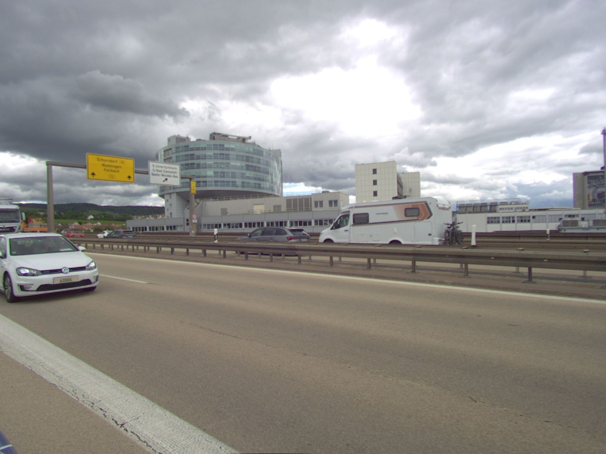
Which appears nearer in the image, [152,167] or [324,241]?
[324,241]

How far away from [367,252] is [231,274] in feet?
13.0

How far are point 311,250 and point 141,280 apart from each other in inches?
205

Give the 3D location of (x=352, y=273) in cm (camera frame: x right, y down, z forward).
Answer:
(134, 124, 1050)

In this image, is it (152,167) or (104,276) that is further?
(152,167)

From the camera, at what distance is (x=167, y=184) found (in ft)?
131

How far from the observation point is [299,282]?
9.37 metres

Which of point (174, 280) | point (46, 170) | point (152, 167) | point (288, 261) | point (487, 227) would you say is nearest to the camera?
point (174, 280)

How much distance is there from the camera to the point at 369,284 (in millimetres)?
8859

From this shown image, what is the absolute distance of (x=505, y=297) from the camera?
724cm

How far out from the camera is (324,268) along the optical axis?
1133cm

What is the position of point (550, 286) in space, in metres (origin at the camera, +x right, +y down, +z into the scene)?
(4.86, 1.14, 7.86)

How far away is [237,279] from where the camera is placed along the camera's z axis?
9959 millimetres

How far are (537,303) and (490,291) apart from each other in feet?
3.50

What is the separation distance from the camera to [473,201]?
17220 mm

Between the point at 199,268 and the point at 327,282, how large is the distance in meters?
5.30

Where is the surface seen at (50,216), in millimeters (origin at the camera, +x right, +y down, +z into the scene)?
(-21834, -870, 31126)

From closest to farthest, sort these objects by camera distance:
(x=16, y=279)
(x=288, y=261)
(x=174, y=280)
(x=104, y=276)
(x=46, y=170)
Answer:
1. (x=16, y=279)
2. (x=174, y=280)
3. (x=104, y=276)
4. (x=288, y=261)
5. (x=46, y=170)

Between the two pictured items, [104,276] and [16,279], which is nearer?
[16,279]

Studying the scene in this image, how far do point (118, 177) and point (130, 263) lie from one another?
2461 cm

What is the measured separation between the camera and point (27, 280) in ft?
27.5

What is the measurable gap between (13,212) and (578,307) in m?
36.2

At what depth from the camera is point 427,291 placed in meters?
7.87
